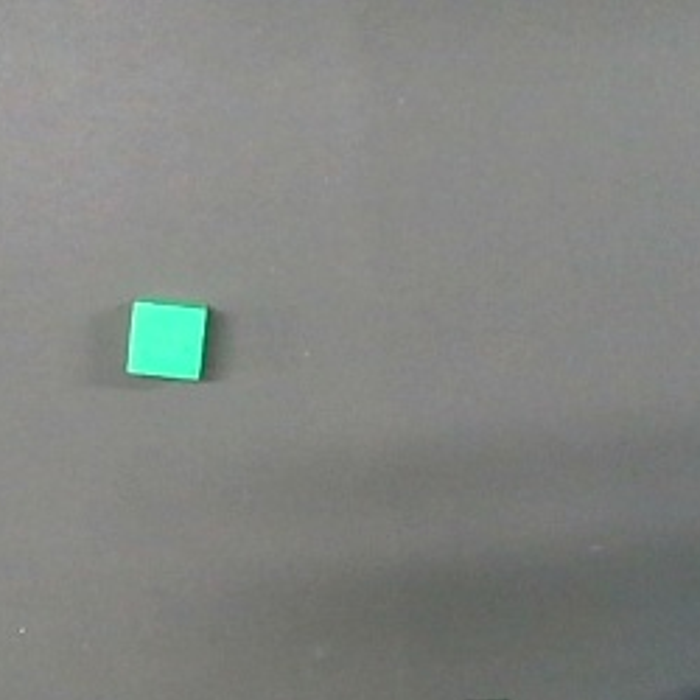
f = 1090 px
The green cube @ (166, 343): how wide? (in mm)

39 millimetres.

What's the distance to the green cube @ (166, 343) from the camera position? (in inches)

21.1 inches.

